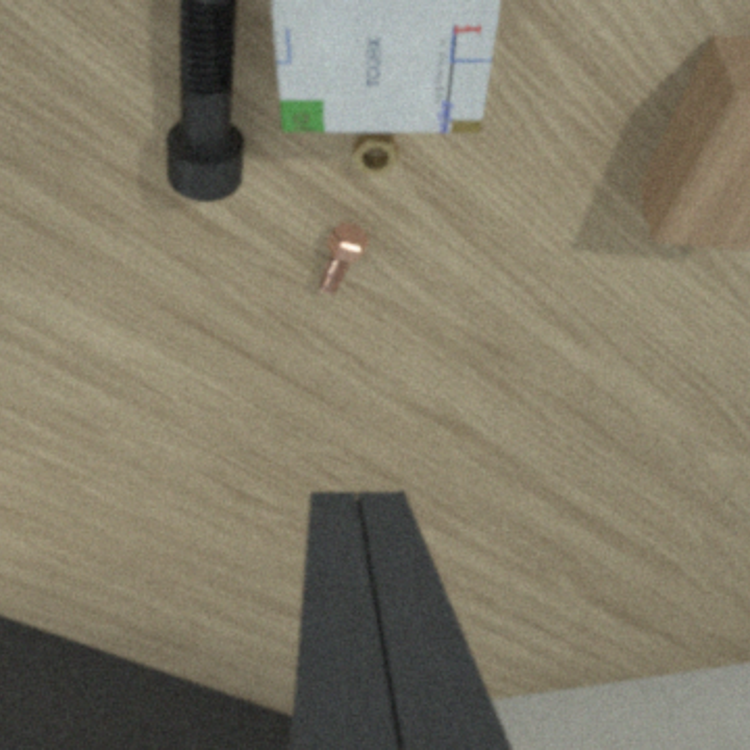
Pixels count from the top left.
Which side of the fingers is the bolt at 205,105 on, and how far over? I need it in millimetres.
Left 35mm
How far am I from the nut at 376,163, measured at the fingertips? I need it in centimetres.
21.7cm
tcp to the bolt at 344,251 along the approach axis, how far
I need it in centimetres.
21.6cm
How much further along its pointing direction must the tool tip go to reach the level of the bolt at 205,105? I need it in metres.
0.192m
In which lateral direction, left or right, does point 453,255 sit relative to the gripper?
Right
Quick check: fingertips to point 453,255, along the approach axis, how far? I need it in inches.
9.0in
